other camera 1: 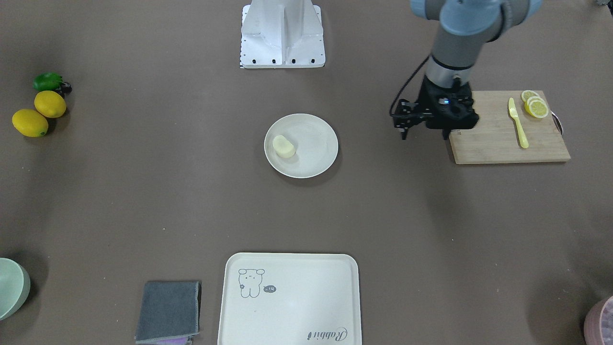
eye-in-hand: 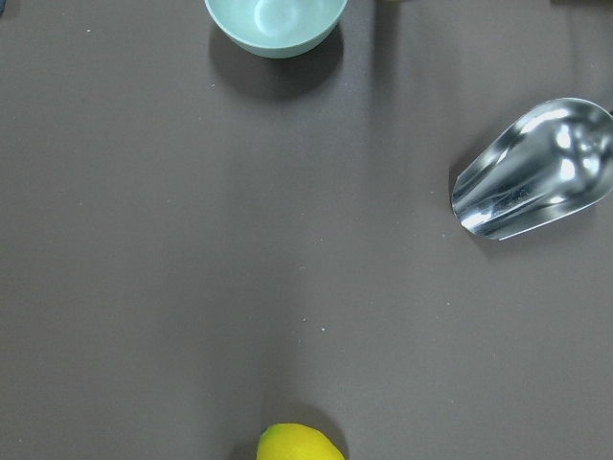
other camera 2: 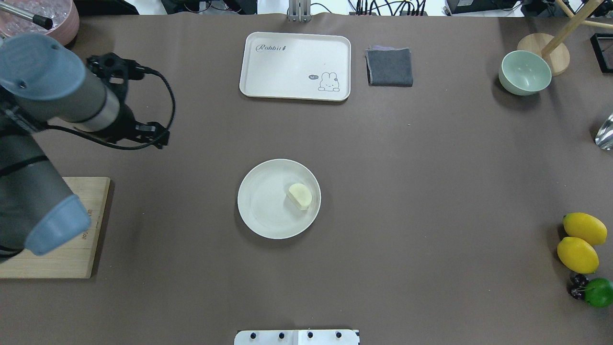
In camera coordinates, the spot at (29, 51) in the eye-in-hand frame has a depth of 45 cm.
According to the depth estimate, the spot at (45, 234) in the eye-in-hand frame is 43 cm from the camera.
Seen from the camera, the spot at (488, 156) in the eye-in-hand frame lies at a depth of 40 cm.
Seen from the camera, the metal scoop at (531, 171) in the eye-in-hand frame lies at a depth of 40 cm.
